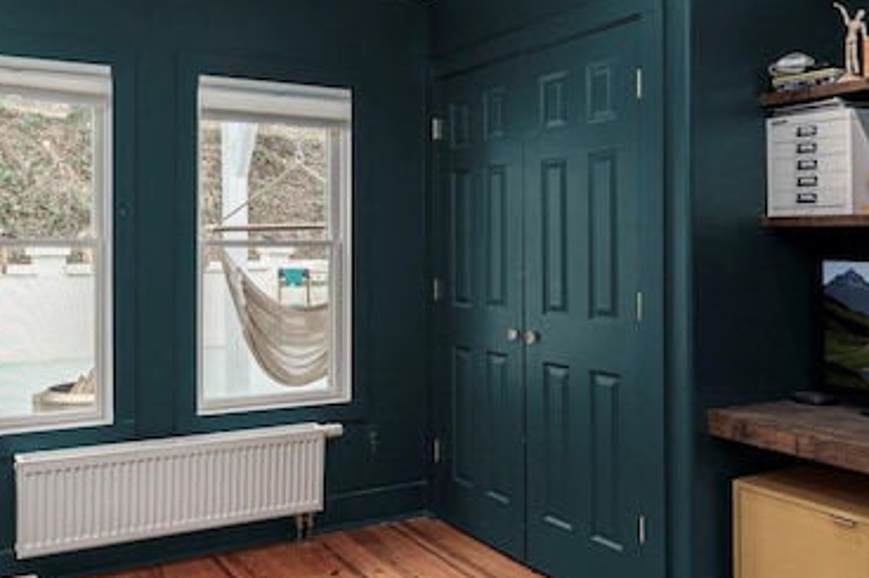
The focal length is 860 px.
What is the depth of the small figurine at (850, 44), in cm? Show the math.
Edges: (840, 2), (852, 77)
True span ≈ 25.0 cm
Span in pixels = √((852 - 840)² + (77 - 2)²) = 76 px
Distance = focal length · true span / span in pixels = 860 · 25.0 / 76 = 282.9 cm
